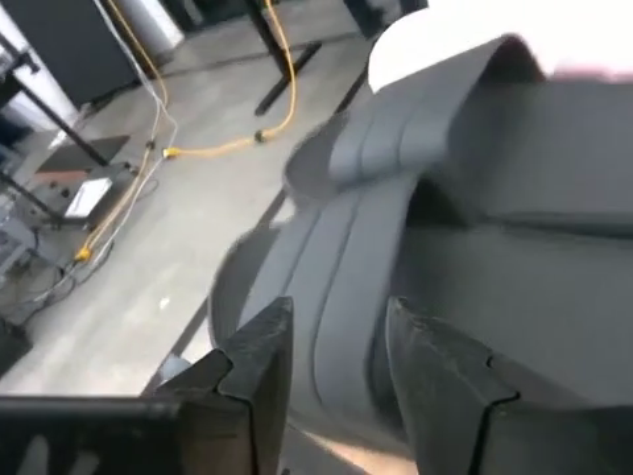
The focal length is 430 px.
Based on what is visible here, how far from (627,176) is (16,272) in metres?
3.249

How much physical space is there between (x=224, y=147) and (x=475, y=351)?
2.803 meters

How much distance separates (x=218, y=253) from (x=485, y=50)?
1952 millimetres

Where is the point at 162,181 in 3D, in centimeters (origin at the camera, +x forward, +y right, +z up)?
(282.5, -102.9, 37.4)

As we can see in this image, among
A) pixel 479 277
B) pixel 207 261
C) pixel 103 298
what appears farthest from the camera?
pixel 103 298

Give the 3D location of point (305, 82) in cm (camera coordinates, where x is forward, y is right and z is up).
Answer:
(280.4, -7.6, 101.5)

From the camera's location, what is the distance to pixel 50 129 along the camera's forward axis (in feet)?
15.322

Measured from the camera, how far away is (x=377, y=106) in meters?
0.187

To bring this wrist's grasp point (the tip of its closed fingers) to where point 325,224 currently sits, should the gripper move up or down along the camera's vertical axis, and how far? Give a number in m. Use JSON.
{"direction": "up", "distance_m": 0.025}

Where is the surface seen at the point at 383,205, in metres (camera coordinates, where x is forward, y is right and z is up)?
(0.146, 0.022, 0.011)

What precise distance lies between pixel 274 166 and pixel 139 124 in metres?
2.013

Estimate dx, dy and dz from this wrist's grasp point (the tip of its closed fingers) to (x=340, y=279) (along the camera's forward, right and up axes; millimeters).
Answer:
(27, 1, 7)

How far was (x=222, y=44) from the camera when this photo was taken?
4177 mm

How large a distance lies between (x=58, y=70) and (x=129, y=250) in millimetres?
3040

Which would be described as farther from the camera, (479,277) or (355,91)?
(355,91)

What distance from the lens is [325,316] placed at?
132mm

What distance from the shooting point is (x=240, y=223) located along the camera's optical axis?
2.116m

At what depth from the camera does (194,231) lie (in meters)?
2.253

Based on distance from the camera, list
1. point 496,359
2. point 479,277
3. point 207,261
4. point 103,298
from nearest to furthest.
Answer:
point 496,359
point 479,277
point 207,261
point 103,298

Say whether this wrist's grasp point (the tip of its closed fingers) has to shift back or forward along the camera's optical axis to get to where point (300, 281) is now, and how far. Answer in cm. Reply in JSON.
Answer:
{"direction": "forward", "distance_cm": 3.7}

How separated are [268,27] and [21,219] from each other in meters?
1.990

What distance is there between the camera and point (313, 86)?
2.711m

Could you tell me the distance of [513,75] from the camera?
177 millimetres

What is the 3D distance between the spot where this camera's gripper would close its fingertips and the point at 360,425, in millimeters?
36

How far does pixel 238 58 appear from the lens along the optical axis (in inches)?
146.06

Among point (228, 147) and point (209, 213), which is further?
point (228, 147)
